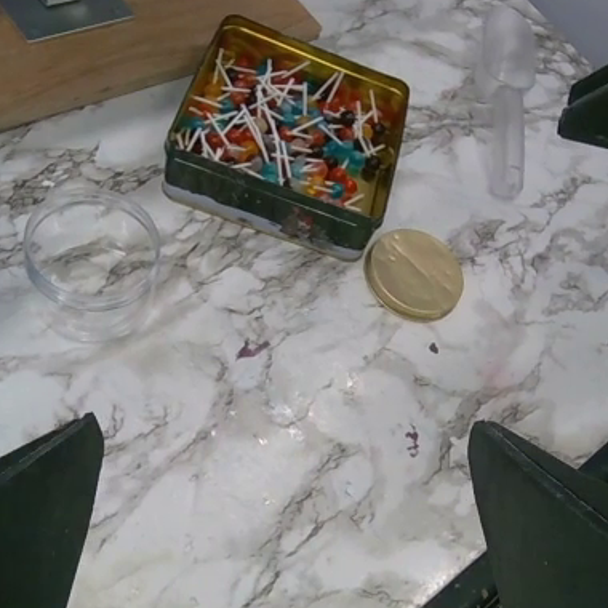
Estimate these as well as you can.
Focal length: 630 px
Question: Work out how far the gold lid near (x=412, y=271) is from the camera's viewpoint.
1. 10.1in 2. 80.4in 3. 20.2in 4. 40.3in
Answer: 3. 20.2in

Question: Please check if the gold lid near (x=412, y=271)'s width goes beyond 1.6in.
1. Yes 2. No
Answer: 1. Yes

